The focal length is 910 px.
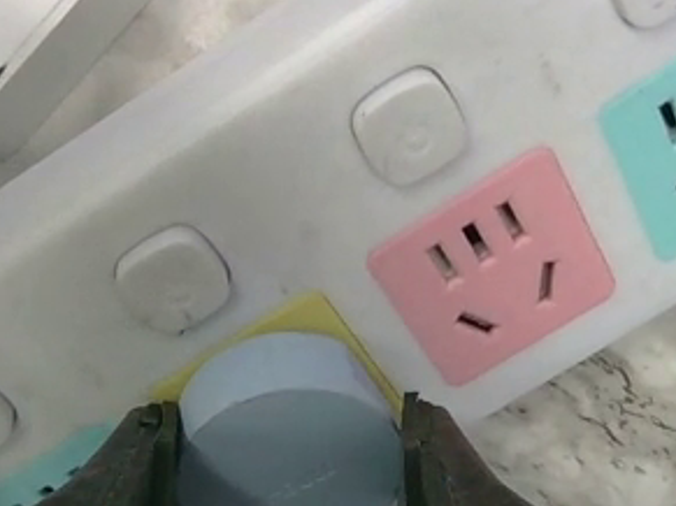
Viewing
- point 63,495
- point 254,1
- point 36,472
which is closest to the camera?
point 63,495

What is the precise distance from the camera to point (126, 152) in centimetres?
13.3

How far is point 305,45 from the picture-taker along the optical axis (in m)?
0.129

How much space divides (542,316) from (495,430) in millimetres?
47

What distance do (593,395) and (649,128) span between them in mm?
69

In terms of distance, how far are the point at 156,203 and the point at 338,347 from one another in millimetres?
36

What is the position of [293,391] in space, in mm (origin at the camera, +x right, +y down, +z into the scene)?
(-6, 20, 131)

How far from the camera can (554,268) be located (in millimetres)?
148

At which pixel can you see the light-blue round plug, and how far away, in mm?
[284, 458], 135 mm

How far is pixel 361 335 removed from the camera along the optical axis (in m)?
0.149

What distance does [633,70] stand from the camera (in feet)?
0.439

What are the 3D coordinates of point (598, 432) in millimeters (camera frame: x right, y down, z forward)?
(54, 38, 187)

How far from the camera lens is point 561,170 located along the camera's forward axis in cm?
14.0

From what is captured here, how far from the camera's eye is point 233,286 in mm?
142

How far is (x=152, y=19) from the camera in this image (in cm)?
21.2

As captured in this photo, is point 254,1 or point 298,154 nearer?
point 298,154

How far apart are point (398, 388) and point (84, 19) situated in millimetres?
106

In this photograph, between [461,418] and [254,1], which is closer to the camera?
[461,418]
